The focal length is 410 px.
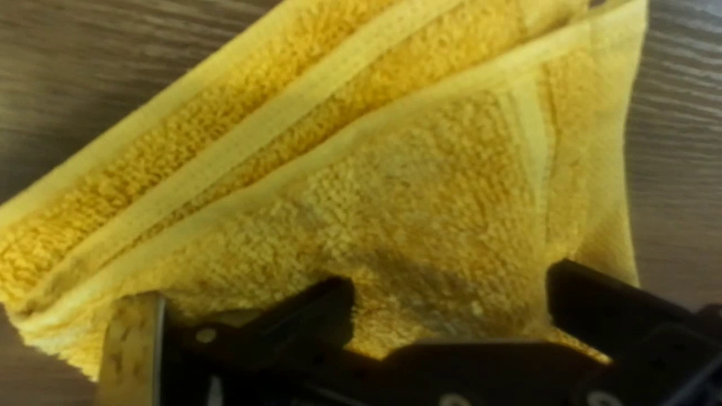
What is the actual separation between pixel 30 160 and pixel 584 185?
15.3 cm

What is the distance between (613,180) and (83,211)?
0.15m

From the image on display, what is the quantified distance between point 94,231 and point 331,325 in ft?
0.22

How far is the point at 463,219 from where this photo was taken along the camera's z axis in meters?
0.12

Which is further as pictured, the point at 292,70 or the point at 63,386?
the point at 63,386

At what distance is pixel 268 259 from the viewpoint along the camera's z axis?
0.12 metres

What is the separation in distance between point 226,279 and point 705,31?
15.5cm

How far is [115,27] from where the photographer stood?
3.72 inches

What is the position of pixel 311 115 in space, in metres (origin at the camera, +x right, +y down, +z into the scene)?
(-0.013, -0.023, 0.107)

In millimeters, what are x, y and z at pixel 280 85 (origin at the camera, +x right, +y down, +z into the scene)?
(-20, -30, 103)

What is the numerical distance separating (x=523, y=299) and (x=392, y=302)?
41 millimetres

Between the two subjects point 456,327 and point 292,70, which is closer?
point 292,70

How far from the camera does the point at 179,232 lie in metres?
0.11

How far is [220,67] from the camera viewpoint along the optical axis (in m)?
0.10

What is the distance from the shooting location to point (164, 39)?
0.10 meters

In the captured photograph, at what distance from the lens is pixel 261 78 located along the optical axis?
102mm

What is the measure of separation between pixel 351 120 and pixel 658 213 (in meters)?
0.11

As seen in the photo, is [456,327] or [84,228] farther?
[456,327]

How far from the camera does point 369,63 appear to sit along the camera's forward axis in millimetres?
105

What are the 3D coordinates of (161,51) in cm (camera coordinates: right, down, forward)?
(-4.7, -3.6, 9.8)

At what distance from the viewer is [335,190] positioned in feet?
0.38
